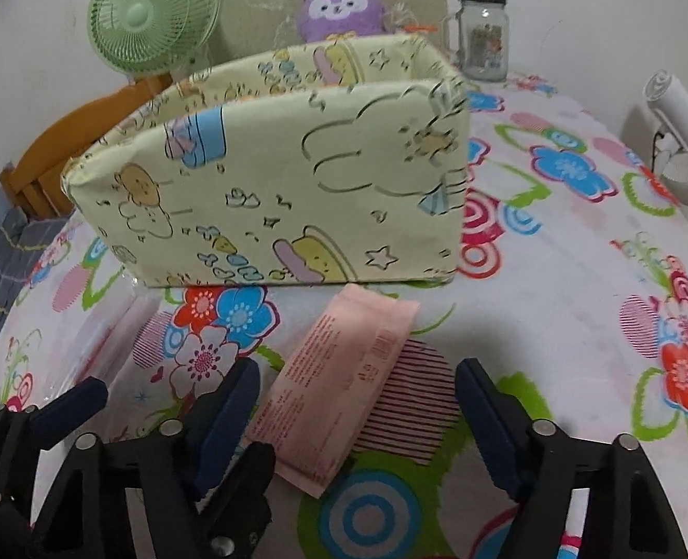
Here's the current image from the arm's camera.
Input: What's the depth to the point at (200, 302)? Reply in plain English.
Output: Measured from the camera, the point at (200, 302) is 17.2 cm away.
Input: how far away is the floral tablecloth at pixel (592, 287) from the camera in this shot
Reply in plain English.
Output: The distance from the camera to the floral tablecloth at pixel (592, 287) is 13.3 cm.
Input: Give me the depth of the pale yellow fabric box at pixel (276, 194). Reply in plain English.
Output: The depth of the pale yellow fabric box at pixel (276, 194) is 11.6 cm.
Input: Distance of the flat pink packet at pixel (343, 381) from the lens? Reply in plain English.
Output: The camera is separated from the flat pink packet at pixel (343, 381) by 11.9 cm.
